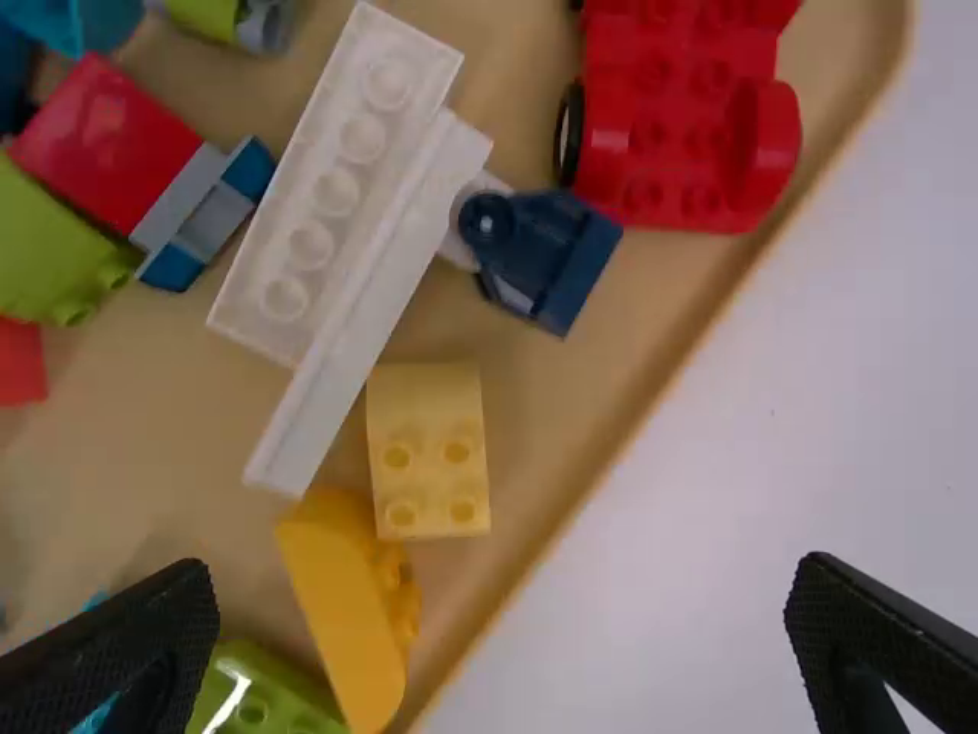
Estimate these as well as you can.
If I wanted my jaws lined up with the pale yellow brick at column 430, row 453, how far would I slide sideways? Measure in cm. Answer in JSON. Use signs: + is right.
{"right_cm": -2.0}
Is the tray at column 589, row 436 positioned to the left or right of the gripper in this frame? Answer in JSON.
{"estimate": "right"}
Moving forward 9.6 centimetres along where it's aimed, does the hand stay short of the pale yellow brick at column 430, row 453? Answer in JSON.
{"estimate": false}
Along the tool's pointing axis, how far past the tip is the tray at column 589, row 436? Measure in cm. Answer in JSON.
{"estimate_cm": 8.8}
